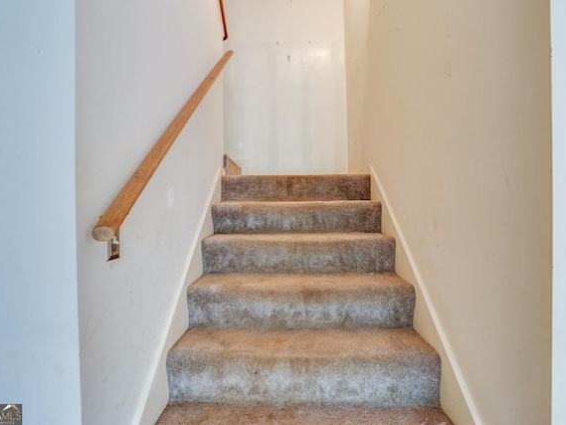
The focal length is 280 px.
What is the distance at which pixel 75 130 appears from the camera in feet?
2.02

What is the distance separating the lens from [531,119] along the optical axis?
648 mm

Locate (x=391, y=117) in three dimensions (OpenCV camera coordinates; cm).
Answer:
(58, -51, 150)

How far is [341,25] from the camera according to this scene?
292 cm

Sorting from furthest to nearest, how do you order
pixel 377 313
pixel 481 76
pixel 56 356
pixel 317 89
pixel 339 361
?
pixel 317 89, pixel 377 313, pixel 339 361, pixel 481 76, pixel 56 356

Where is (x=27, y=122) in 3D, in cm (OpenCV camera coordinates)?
(-57, -20, 61)

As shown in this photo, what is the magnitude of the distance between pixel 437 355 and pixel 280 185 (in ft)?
4.44

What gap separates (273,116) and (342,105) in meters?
0.75

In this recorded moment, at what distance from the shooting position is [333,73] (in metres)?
2.95

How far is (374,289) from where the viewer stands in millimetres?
1232

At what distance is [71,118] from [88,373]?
0.59 m

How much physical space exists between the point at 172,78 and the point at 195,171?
0.45 m

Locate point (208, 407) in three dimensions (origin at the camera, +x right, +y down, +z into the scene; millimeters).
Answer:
(-270, 702, 994)

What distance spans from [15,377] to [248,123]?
8.93ft

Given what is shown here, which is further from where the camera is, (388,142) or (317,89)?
(317,89)

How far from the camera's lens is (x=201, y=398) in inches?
40.3

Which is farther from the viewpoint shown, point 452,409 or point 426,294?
point 426,294

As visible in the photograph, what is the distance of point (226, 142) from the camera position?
118 inches

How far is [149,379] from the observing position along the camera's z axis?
91 cm

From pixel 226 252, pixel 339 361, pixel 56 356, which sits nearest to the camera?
pixel 56 356

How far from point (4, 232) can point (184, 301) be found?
2.29ft

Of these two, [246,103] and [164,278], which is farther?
[246,103]

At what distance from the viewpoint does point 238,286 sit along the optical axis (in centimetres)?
126
